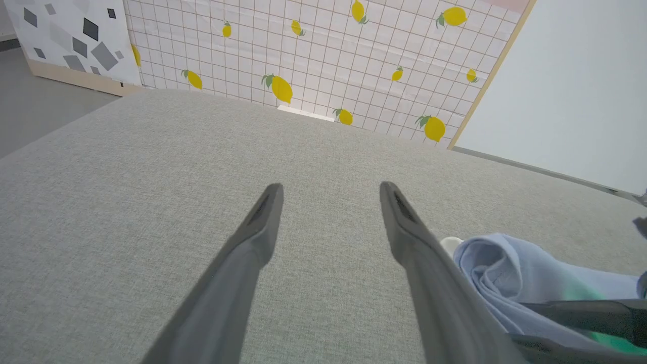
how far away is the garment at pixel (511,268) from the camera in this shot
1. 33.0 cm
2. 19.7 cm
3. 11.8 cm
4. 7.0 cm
2. 19.7 cm
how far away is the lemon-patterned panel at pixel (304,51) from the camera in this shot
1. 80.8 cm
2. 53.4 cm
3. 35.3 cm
1. 80.8 cm
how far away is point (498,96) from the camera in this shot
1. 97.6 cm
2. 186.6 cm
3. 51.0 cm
1. 97.6 cm
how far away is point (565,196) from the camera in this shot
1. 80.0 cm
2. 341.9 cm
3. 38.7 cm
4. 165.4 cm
3. 38.7 cm
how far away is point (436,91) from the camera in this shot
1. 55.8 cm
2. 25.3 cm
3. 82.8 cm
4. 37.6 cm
3. 82.8 cm
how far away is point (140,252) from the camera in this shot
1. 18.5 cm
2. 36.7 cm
1. 18.5 cm
